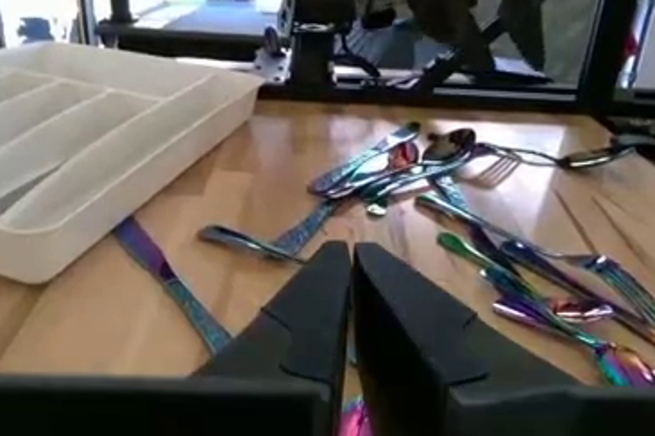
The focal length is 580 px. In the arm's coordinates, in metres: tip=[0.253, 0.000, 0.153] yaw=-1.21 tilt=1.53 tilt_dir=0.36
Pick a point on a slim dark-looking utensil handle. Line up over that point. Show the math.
Slim dark-looking utensil handle: pixel (135, 238)
Going straight down, the gripper lands: below the picture
Gap right in the picture: about -0.133 m
Gap up in the picture: about 0.292 m
Picture right, in the arm's axes = (cos(yaw), sin(yaw)) = (cos(-1.21), sin(-1.21)) = (0.353, -0.936)
Picture up, in the arm's axes = (-sin(yaw), cos(yaw)) = (0.936, 0.353)
Move = gap right * picture right + gap up * picture up = -0.133 * (0.353, -0.936) + 0.292 * (0.936, 0.353) = (0.226, 0.228) m
Target = tip + move = (0.253, 0.000) + (0.226, 0.228) = (0.479, 0.228) m
Distance to move = sqrt(0.226^2 + 0.228^2) = 0.321 m
Lined up before the move (within 0.02 m)? 0.321 >= 0.02, so no
